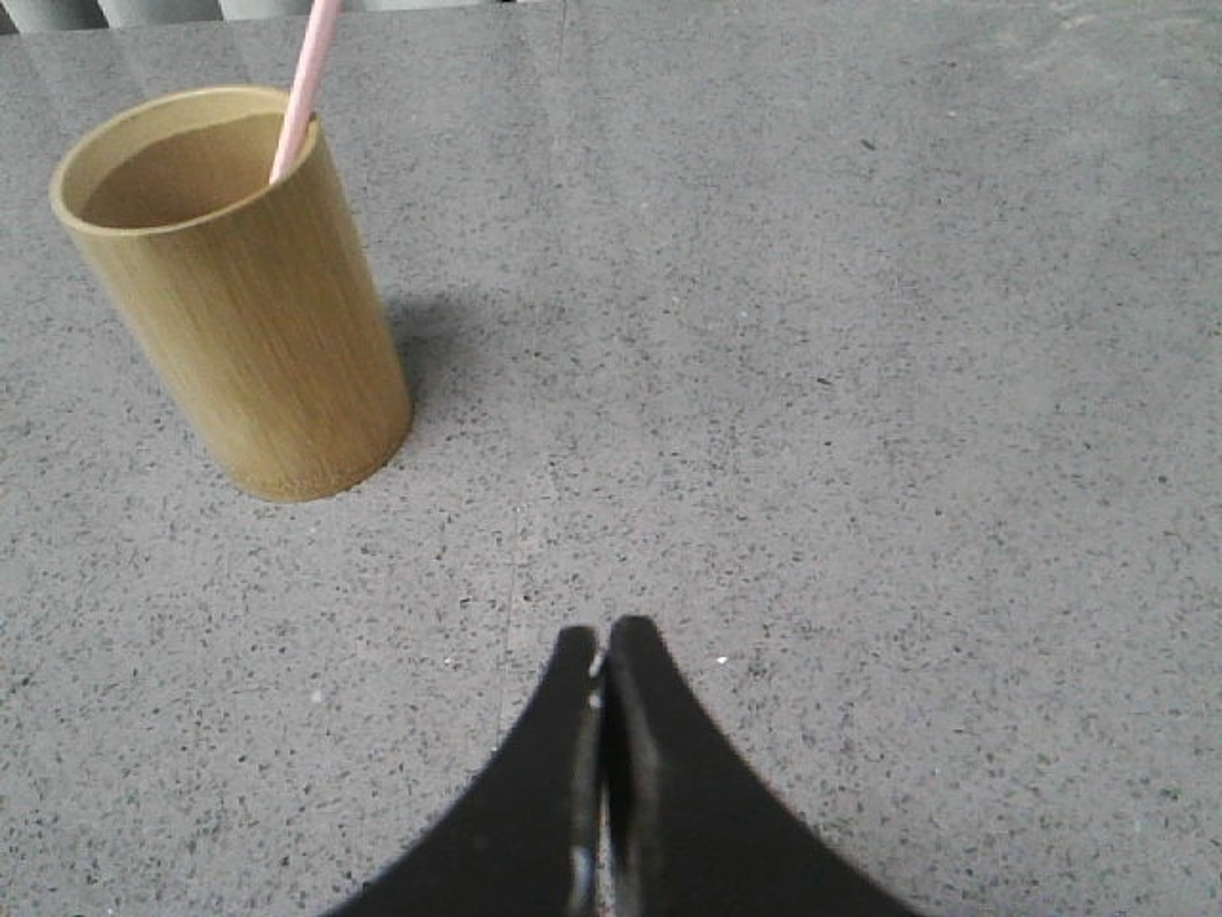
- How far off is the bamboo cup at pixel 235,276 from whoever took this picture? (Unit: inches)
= 11.0
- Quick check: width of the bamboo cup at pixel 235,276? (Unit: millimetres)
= 78
